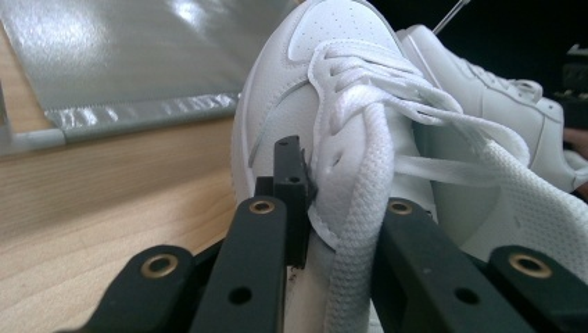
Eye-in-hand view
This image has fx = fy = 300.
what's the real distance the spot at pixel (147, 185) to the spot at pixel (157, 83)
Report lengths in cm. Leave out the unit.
10.2
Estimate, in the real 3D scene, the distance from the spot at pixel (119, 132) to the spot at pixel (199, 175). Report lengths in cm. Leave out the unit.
6.5
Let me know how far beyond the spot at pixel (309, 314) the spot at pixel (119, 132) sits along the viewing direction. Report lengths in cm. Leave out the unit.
13.8
